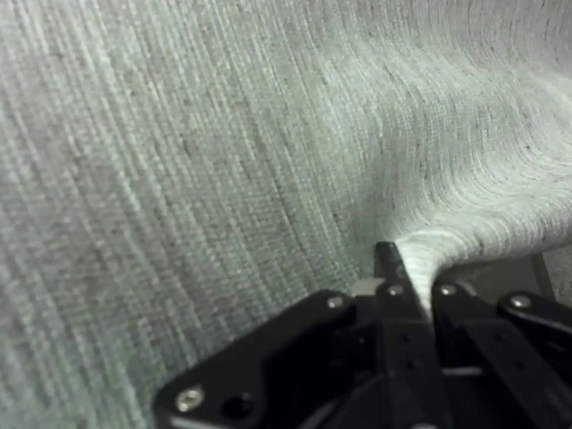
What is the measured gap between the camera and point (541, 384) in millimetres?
79

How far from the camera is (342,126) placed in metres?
0.167

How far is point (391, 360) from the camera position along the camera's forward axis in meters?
0.089

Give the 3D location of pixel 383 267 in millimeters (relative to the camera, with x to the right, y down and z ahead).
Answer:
(33, 18, 145)

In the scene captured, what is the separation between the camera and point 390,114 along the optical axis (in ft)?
0.569

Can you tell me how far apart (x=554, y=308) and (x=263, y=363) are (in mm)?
78

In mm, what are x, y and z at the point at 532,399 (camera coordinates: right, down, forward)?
(44, 33, 75)

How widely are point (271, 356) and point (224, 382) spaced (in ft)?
0.040

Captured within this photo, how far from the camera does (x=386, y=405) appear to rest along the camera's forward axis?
76mm

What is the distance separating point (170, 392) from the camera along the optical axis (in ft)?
0.294

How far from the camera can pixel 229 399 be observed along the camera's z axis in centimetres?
8.8

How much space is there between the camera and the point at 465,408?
83mm

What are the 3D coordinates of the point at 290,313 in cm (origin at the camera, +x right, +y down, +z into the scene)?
(0.1, 2.6, 11.6)

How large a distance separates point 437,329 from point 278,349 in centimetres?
4.6

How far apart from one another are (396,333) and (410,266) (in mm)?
50

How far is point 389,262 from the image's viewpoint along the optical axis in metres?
0.146
